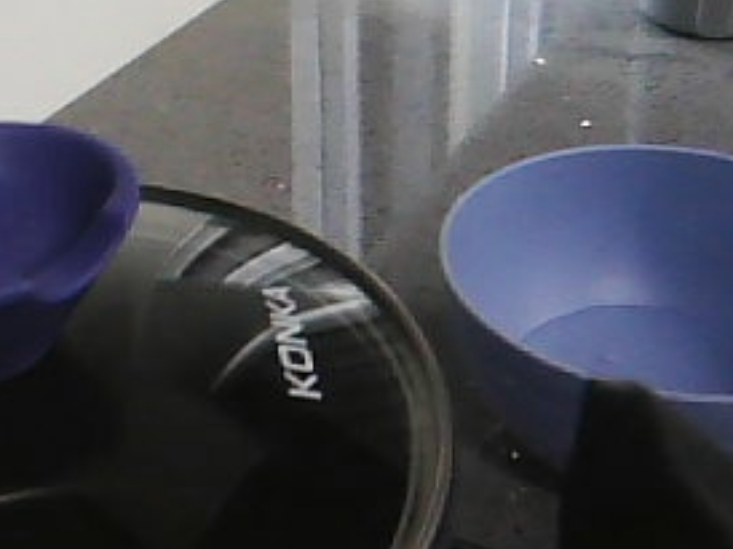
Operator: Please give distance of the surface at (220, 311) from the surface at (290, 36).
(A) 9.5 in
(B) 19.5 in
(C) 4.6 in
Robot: (B) 19.5 in
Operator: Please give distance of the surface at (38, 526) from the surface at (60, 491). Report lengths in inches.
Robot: 0.3 in
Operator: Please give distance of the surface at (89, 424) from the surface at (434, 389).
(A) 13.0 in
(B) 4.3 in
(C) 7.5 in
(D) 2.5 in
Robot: (D) 2.5 in
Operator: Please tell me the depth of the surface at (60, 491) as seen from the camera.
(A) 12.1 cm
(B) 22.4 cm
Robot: (B) 22.4 cm
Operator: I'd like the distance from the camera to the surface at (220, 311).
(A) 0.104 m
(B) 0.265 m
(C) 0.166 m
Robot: (B) 0.265 m
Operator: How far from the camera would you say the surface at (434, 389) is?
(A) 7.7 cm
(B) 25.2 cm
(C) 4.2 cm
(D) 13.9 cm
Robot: (B) 25.2 cm
